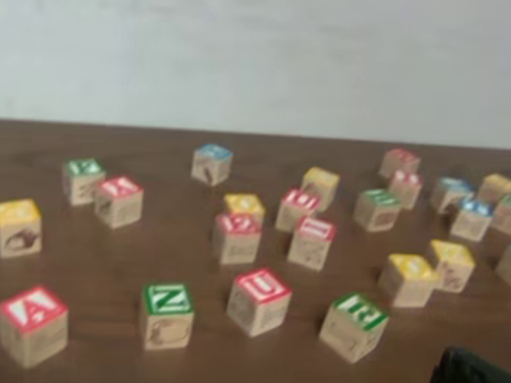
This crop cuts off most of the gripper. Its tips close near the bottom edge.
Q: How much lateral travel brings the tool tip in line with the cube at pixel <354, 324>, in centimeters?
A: For the cube at pixel <354, 324>: 9.7 centimeters to the right.
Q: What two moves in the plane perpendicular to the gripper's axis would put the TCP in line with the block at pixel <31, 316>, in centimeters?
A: The in-plane displacement from the gripper axis to the block at pixel <31, 316> amounts to 10.2 centimeters to the left and 11.5 centimeters down.
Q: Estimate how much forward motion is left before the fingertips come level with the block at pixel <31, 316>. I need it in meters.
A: 0.157 meters forward.
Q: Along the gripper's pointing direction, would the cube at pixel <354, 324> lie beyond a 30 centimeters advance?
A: no
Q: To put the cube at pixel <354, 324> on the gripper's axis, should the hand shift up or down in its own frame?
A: In the tool frame, the vertical direction toward the cube at pixel <354, 324> is down.
